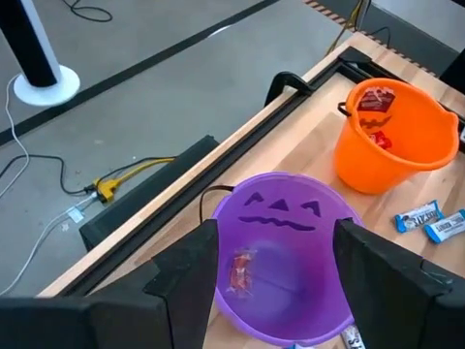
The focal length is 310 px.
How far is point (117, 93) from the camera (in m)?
1.66
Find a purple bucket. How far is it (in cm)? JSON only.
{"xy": [277, 214], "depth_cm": 42.4}
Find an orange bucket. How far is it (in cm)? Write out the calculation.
Location: (399, 136)
Edges: (396, 80), (396, 184)
Apparent span = 184 - 80 = 104 px
True span ≈ 16.6 cm
Depth = focal length · true span / apparent span = 310 · 16.6 / 104 = 49.5 cm
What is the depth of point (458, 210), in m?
0.54
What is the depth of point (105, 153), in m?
1.45
